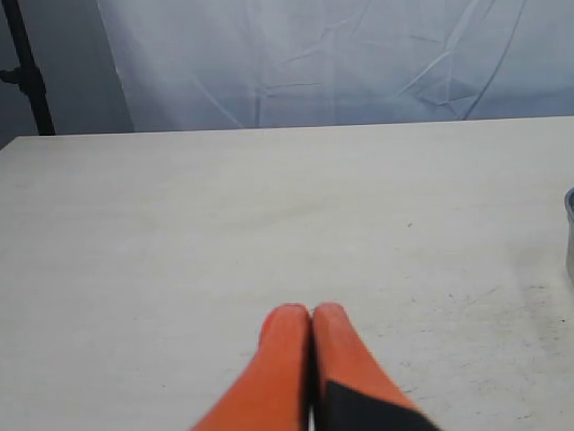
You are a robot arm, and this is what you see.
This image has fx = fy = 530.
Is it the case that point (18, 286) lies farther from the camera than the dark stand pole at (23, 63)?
nope

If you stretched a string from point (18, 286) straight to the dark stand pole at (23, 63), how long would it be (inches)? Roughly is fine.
about 16 in

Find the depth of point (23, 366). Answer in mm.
about 374 mm

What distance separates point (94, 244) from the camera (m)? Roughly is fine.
about 0.49 m

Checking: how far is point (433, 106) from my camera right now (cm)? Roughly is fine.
about 73 cm

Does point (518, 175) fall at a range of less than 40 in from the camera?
yep

